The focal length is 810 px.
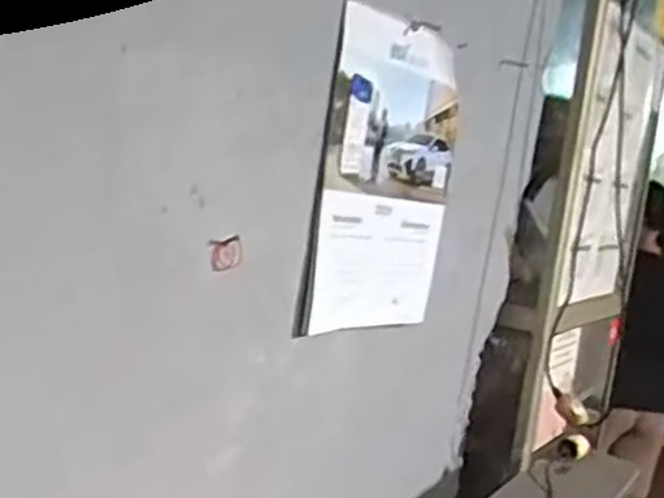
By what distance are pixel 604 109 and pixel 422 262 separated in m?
0.508

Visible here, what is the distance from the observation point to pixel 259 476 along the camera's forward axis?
3.352ft

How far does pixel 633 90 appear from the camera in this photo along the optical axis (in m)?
1.879

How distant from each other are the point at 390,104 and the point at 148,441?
0.541 m

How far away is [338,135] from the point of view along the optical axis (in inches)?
40.58

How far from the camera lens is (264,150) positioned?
0.916 meters

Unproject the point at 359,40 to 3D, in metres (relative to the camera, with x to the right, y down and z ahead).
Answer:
(0.034, -0.259, 1.022)

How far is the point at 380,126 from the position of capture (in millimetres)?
1097

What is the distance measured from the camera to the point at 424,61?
1137 mm

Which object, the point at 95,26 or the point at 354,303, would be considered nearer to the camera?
the point at 95,26

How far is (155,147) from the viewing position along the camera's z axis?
0.800m

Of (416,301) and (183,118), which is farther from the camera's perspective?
(416,301)

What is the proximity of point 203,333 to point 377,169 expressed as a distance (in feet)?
1.174

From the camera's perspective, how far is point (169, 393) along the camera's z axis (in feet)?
2.887

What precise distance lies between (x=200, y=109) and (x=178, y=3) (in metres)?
0.124

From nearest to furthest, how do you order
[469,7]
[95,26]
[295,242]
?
[95,26]
[295,242]
[469,7]

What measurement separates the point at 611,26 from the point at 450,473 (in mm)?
881

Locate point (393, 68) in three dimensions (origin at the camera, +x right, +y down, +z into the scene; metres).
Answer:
(0.082, -0.242, 1.099)

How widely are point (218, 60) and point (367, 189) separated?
0.315m

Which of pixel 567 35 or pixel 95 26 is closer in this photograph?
pixel 95 26

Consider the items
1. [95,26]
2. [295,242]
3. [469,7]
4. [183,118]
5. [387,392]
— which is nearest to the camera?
[95,26]

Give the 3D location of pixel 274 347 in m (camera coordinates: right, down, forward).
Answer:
(-0.070, 0.121, 0.997)

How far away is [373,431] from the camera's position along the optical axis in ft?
4.677
